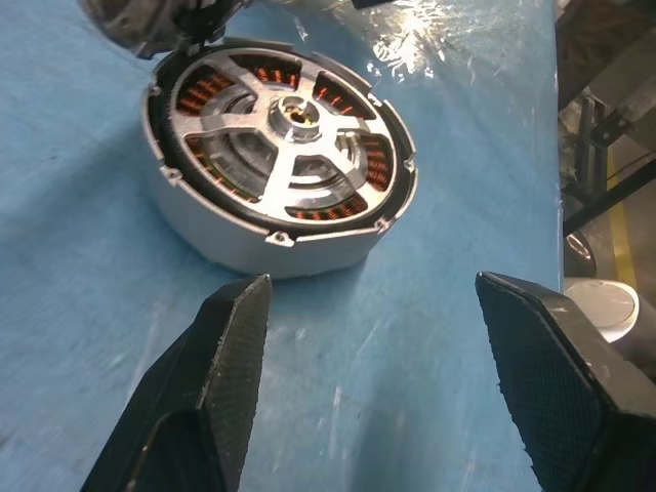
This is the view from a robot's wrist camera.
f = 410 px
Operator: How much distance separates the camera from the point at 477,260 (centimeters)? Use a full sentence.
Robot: From where the picture was taken, the point at 477,260 is about 18 cm away.
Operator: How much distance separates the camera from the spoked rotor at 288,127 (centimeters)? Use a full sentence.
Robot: From where the picture was taken, the spoked rotor at 288,127 is about 13 cm away.
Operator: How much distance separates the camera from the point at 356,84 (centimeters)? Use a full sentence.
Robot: From where the picture was taken, the point at 356,84 is about 16 cm away.
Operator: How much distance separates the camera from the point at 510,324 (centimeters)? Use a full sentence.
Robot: From where the picture was taken, the point at 510,324 is about 9 cm away.
